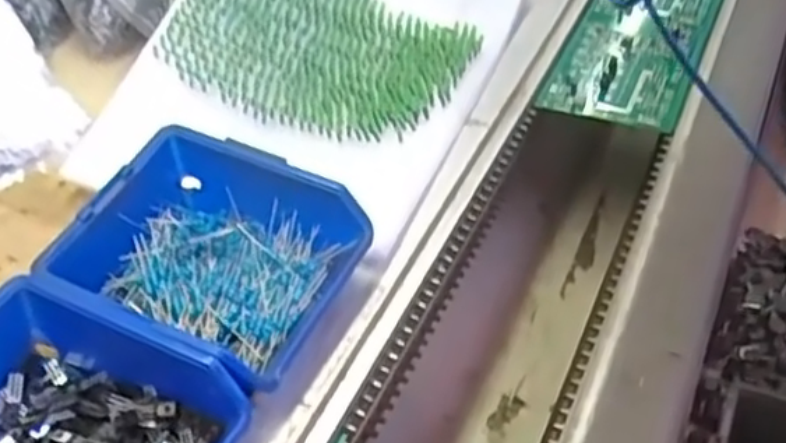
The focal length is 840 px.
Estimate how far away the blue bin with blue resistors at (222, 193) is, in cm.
43.4
